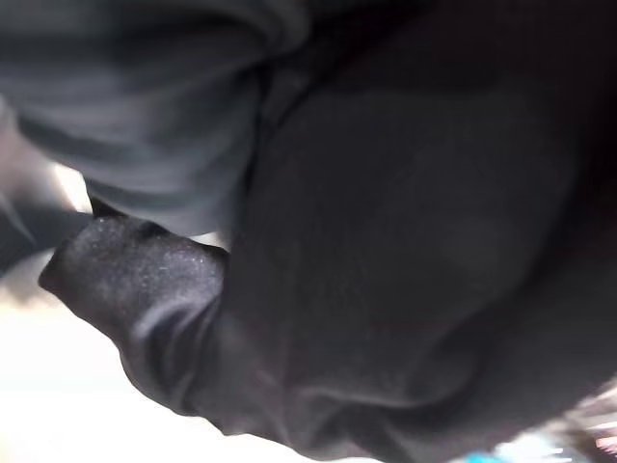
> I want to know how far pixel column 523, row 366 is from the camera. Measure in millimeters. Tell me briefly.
Somewhere near 68 millimeters.
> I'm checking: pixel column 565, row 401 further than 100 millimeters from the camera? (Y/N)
N
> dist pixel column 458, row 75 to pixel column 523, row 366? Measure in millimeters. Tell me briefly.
About 65 millimeters.
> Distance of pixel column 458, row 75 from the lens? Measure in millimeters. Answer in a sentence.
Its depth is about 63 millimeters.
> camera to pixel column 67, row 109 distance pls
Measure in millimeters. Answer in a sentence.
It's roughly 63 millimeters from the lens.
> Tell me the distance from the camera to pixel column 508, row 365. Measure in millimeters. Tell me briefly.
About 70 millimeters.
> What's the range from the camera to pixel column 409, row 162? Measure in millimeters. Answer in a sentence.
It's roughly 68 millimeters from the lens.
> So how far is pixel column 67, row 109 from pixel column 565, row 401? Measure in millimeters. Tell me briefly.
Just about 126 millimeters.
